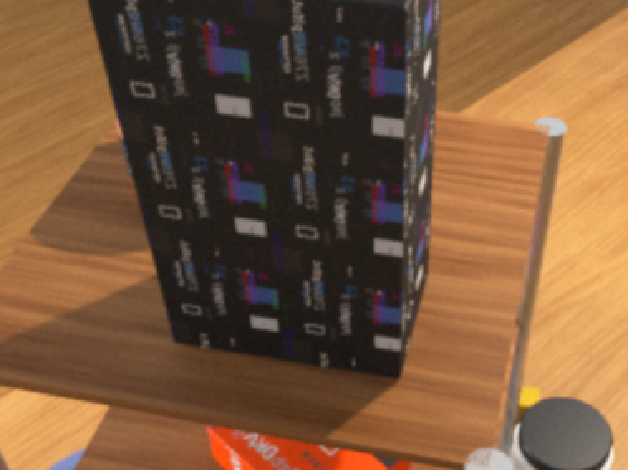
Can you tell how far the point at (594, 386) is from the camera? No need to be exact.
36 inches
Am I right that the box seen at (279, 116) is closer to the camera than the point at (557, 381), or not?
Yes
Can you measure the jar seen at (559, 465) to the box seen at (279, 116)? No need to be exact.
21 inches
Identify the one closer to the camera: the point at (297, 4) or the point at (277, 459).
The point at (297, 4)
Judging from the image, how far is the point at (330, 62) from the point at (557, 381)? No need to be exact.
29 inches
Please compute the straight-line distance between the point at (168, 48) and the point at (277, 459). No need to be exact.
10 inches
